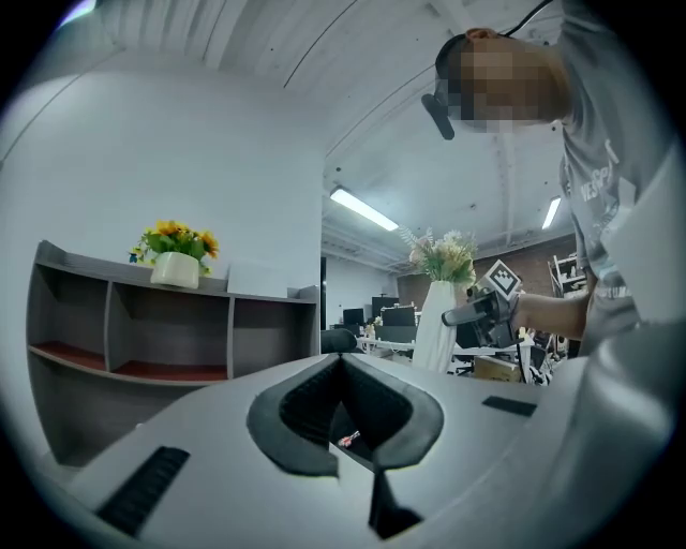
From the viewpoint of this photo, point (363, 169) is 1.771 m away.
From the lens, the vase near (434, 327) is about 0.245 m away.
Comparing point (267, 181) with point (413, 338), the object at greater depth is point (413, 338).
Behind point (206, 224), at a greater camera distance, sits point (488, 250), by 3.202 m.
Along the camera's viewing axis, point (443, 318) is 0.238 m out.
